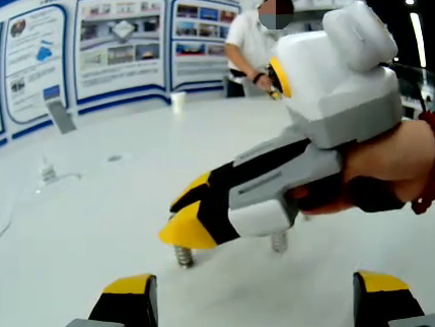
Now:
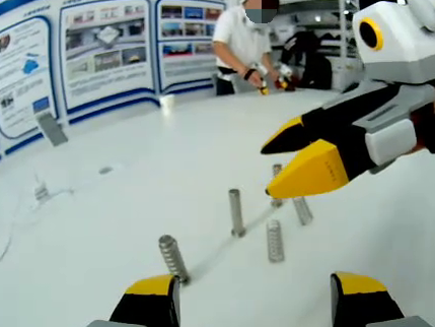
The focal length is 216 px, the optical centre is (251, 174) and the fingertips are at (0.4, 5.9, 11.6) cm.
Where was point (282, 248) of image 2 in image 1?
[285, 240]
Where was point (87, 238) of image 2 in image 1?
[89, 221]
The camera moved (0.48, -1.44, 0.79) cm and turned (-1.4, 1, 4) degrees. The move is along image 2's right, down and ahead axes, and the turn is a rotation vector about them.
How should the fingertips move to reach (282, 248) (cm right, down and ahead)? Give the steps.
Match in image 1: (285, 240)
Lens distortion: too large to triangulate
Depth ≈ 21.4 cm
Right of the camera ≈ 3.2 cm
Down from the camera ≈ 7.7 cm
From the fingertips = (right, down, depth) - fingertips = (3.2, 7.7, 21.4) - (0.4, 5.9, 11.6) = (2.8, 1.8, 9.8) cm
Would closing now pinch that exact spot? no
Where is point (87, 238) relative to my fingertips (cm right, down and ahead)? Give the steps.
Match in image 1: (89, 221)
Lens distortion: too large to triangulate
Depth ≈ 22.3 cm
Right of the camera ≈ -22.5 cm
Down from the camera ≈ 8.7 cm
From the fingertips = (right, down, depth) - fingertips = (-22.5, 8.7, 22.3) - (0.4, 5.9, 11.6) = (-22.9, 2.8, 10.7) cm
Would closing now pinch that exact spot? no
